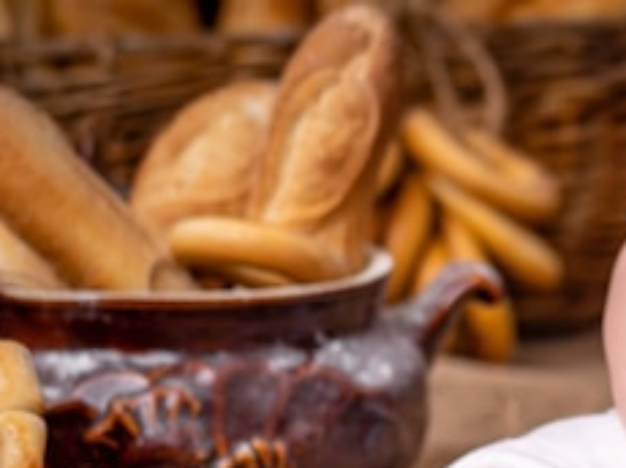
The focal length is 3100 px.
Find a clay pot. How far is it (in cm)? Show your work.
Location: (238, 395)
Endpoints: (47, 406), (423, 390)
Apparent size = √((423 − 47)² + (406 − 390)²) = 376 px
Actual size ≈ 20.0 cm
Distance from the camera = focal length × actual size ÷ apparent size = 3100 × 20.0 ÷ 376 = 164.9 cm
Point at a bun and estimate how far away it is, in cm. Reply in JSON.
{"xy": [50, 202], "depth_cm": 166.8}
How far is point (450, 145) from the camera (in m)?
2.201
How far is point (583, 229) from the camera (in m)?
2.354
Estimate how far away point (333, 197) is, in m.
1.748
